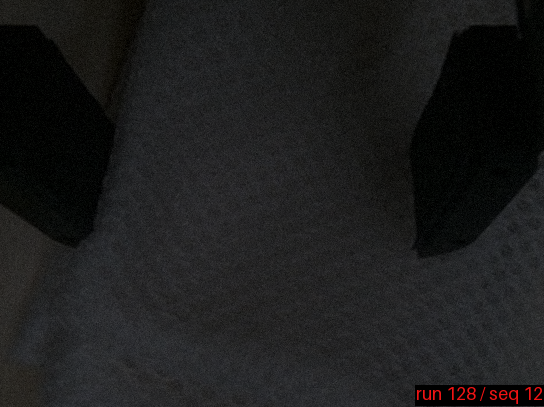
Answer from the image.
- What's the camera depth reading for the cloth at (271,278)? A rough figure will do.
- roughly 101 millimetres
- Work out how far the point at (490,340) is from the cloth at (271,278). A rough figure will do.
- roughly 52 millimetres
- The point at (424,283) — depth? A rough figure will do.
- roughly 104 millimetres
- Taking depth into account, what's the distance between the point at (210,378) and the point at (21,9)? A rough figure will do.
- roughly 87 millimetres
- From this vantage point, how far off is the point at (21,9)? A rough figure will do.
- roughly 110 millimetres
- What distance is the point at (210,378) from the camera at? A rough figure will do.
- roughly 96 millimetres
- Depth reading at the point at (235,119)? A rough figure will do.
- roughly 97 millimetres
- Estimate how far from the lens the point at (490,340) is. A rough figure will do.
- roughly 108 millimetres
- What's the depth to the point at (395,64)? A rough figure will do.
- roughly 101 millimetres
